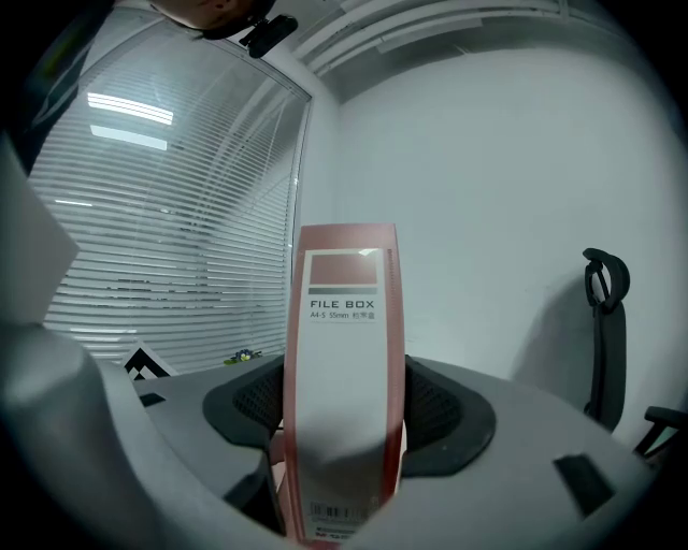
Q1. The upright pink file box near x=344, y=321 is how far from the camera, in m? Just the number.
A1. 0.075

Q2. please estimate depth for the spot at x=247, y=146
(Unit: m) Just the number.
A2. 0.519

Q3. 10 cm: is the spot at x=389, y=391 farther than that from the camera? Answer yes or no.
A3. No.

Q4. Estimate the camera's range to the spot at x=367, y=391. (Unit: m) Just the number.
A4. 0.064

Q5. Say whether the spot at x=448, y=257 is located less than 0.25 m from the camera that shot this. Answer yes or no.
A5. No.

